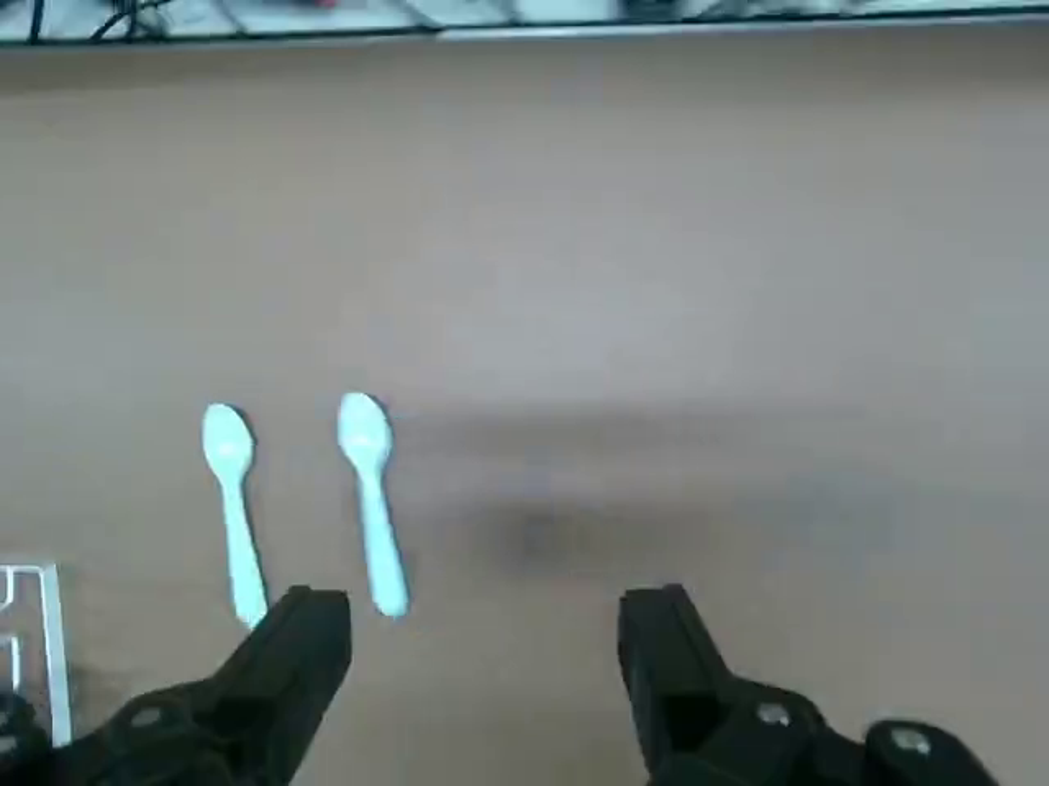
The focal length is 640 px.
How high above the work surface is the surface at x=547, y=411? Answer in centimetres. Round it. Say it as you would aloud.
zero centimetres
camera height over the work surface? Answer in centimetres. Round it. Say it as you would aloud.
forty-four centimetres
